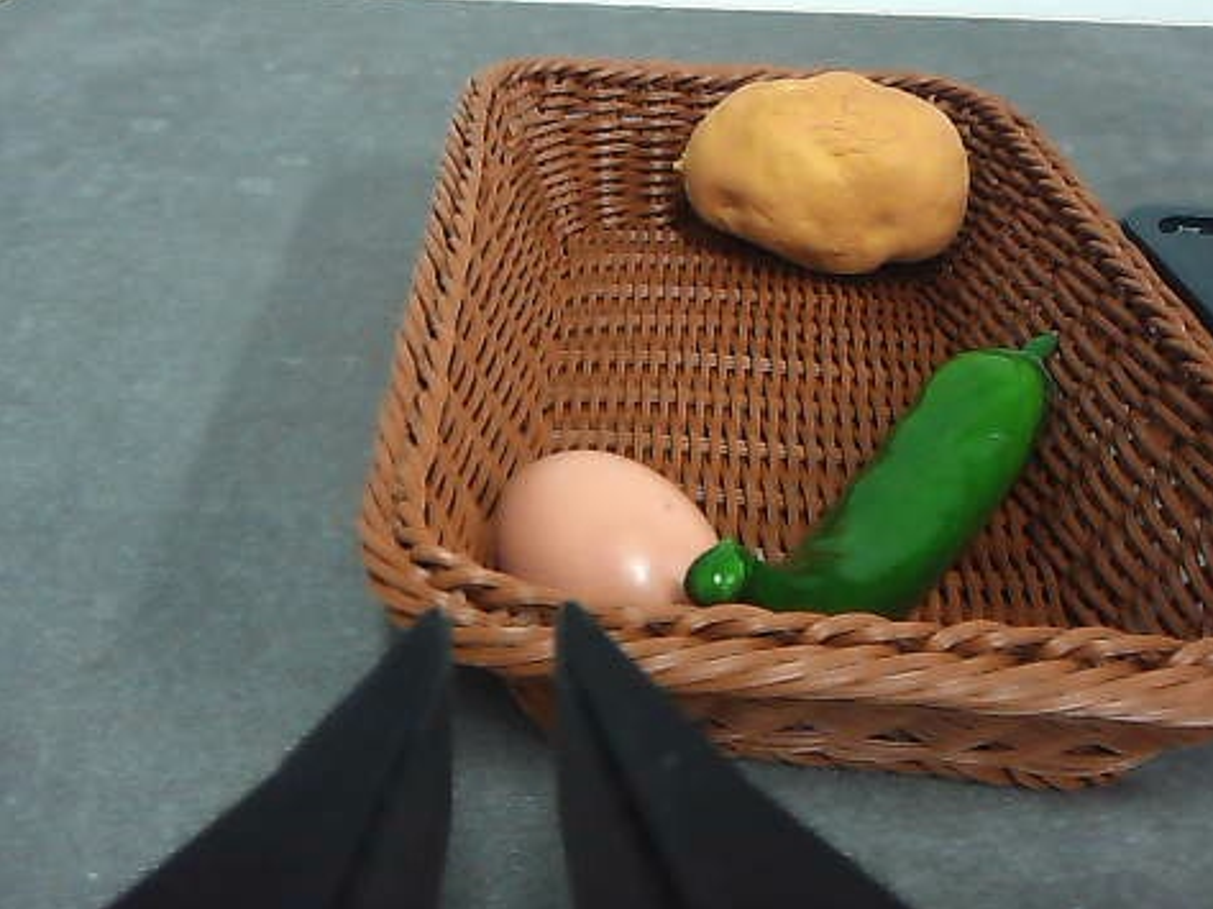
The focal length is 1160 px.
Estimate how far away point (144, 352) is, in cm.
37.2
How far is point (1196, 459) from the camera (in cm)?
26.1
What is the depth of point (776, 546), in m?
0.294
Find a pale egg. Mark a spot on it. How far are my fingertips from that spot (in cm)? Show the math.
Where the fingertips would meet: at (514, 641), depth ≈ 12.3 cm
Pale egg: at (597, 528), depth ≈ 24.1 cm
Ahead = object depth - fingertip depth = 24.1 - 12.3 = 11.8 cm
Right of the fingertips ≈ 1.8 cm
Down from the fingertips ≈ 0.5 cm
Straight-line distance = sqrt(ahead^2 + right^2 + down^2) = sqrt(11.8^2 + 1.8^2 + 0.5^2) = 11.9 cm
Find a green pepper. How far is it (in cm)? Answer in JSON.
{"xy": [904, 521], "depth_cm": 26.4}
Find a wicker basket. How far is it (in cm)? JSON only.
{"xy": [635, 303], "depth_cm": 38.9}
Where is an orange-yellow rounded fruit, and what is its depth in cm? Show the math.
Pixel: (835, 170)
Opposite edges: (699, 124), (962, 216)
Size in pixels = sqrt((962 - 699)^2 + (216 - 124)^2) = 279 px
True size ≈ 9.1 cm
Distance = focal length * true size / size in pixels = 1160 * 9.1 / 279 = 37.8 cm
